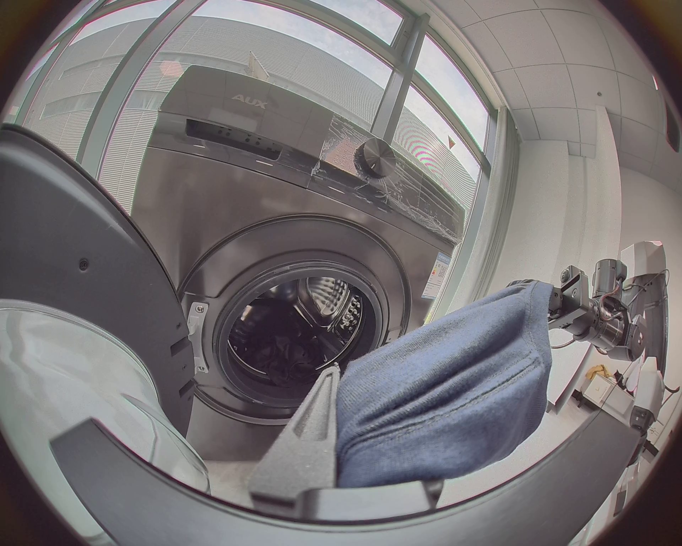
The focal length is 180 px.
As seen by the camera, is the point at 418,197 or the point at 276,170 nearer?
the point at 276,170

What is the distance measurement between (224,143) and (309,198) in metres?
0.123

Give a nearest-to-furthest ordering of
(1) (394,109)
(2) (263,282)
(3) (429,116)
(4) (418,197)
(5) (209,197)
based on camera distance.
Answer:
1. (5) (209,197)
2. (2) (263,282)
3. (4) (418,197)
4. (1) (394,109)
5. (3) (429,116)

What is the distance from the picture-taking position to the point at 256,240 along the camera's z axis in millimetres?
219

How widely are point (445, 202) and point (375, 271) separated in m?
0.217

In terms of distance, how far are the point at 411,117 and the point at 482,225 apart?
4.147ft

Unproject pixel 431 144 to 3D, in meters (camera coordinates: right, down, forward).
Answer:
(0.718, -1.008, 1.185)

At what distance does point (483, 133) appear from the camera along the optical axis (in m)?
1.453

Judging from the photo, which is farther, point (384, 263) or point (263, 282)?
point (384, 263)

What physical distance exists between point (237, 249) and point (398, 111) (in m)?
1.242

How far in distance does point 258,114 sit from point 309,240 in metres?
0.174

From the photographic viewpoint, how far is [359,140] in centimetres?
22.6

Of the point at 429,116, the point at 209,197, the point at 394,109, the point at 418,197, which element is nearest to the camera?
the point at 209,197

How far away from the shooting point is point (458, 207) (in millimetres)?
366

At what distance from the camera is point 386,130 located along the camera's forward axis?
877mm

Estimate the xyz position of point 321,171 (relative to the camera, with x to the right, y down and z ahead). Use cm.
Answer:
(-2.4, -12.7, 21.6)

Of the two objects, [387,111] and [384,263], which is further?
[387,111]

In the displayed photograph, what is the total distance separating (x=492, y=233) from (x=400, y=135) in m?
1.373

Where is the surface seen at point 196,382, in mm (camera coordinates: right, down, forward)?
(-249, 191, 236)

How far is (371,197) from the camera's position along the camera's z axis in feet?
0.843

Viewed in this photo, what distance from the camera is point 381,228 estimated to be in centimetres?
28.7

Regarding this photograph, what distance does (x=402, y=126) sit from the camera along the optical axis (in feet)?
3.345

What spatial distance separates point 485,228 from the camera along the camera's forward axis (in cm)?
154.0
